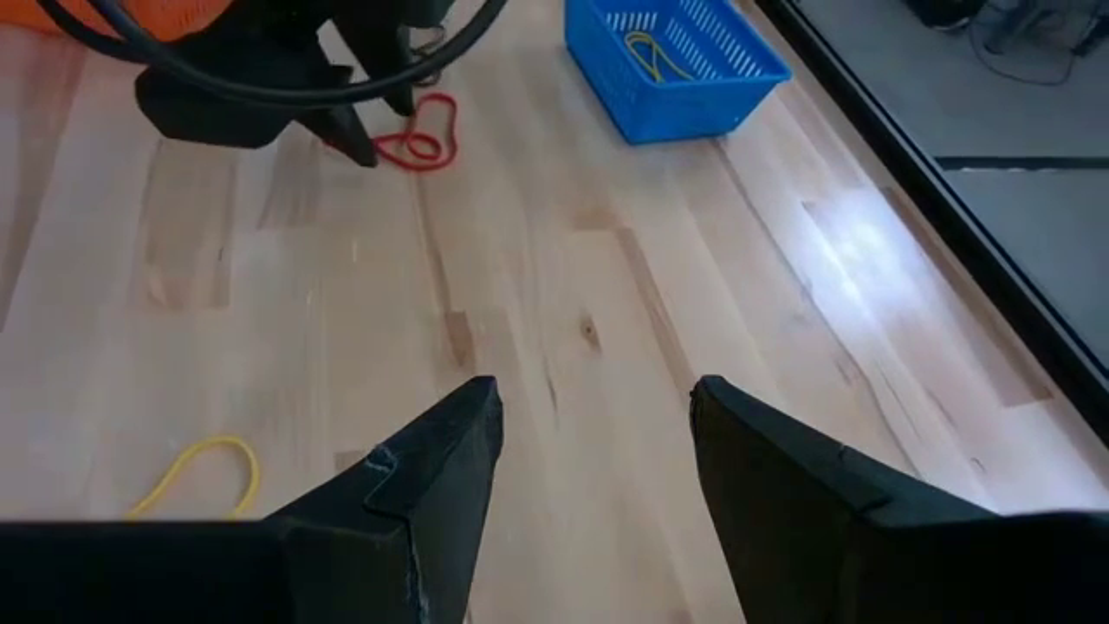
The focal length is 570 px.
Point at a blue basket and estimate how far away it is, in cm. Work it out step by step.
Location: (676, 110)
Opposite edges: (583, 71), (789, 71)
Apparent size = 789 - 583 = 206 px
Real size ~ 14.1 cm
Depth = focal length * real size / apparent size = 570 * 14.1 / 206 = 39.0 cm
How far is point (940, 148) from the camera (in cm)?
203.7
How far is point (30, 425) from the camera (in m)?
0.221
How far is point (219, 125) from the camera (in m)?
0.221
